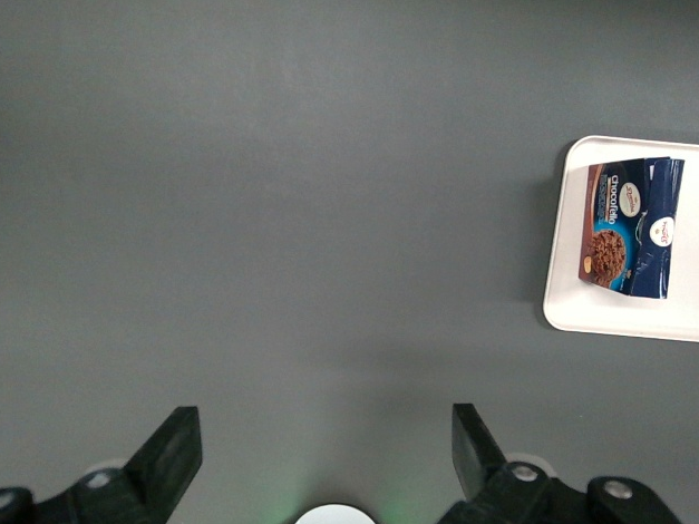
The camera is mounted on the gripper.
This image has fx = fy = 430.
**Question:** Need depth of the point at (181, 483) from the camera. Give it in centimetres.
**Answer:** Looks like 13.2 centimetres.

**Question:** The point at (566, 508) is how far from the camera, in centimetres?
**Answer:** Its depth is about 9.7 centimetres.

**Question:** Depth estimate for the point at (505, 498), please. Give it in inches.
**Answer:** I'd say 3.6 inches.

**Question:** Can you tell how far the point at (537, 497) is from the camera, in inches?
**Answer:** Roughly 3.7 inches.

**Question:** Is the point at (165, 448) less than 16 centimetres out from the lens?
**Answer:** Yes

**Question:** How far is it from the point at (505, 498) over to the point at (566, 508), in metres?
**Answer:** Close to 0.018 metres.

